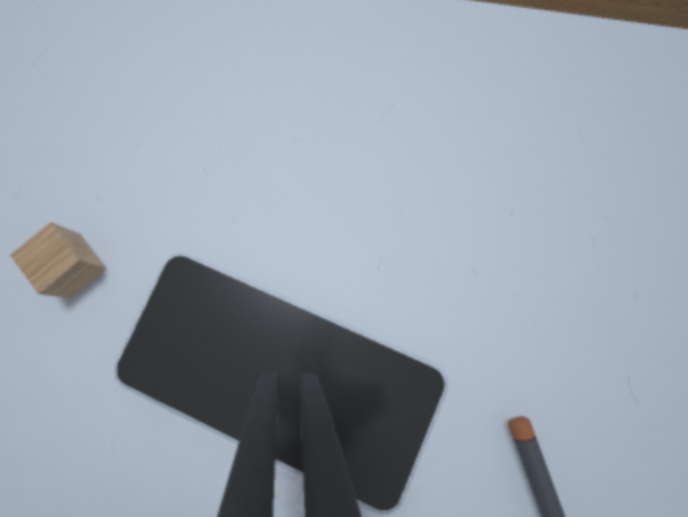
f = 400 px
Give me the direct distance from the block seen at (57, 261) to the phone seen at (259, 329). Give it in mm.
It comes to 97mm.
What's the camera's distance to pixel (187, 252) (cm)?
19cm or so.
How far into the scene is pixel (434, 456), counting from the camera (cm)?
19cm from the camera.
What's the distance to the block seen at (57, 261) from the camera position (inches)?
Its depth is about 7in.
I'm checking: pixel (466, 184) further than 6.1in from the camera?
Yes
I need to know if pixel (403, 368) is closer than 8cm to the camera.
No
